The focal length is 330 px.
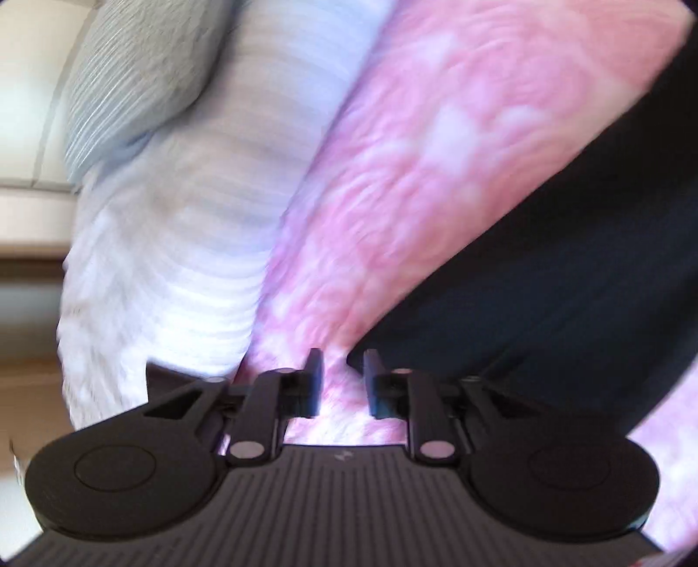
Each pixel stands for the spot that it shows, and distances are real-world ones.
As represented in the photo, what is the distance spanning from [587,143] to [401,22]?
0.193 meters

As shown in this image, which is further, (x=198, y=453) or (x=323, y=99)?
(x=323, y=99)

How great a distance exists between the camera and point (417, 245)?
221 millimetres

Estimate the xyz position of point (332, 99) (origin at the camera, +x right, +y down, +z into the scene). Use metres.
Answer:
(-0.010, -0.160, 0.234)

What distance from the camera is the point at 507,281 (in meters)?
0.185

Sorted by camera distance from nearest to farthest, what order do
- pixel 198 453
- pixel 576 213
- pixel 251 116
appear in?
pixel 198 453, pixel 576 213, pixel 251 116

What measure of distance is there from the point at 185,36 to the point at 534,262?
1.016 ft

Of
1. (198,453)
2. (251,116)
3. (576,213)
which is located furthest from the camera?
(251,116)

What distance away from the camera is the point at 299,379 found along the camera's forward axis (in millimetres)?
105

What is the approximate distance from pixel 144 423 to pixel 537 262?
0.206m

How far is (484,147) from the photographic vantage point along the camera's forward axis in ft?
0.620

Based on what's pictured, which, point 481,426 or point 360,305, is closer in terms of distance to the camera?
point 481,426

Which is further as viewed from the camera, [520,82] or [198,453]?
[520,82]

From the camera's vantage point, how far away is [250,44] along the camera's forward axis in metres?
0.196

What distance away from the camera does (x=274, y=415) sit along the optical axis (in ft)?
0.255

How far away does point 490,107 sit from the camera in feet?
0.600

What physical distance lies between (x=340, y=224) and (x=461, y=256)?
101mm

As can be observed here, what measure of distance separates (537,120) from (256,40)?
0.216m

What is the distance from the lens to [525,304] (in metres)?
0.179

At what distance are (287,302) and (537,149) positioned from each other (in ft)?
0.778

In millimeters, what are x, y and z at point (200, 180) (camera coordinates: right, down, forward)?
(-112, -89, 227)

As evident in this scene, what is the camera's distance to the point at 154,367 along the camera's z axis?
27.3cm

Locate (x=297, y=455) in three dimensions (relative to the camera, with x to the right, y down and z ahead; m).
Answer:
(-0.010, 0.035, 0.066)
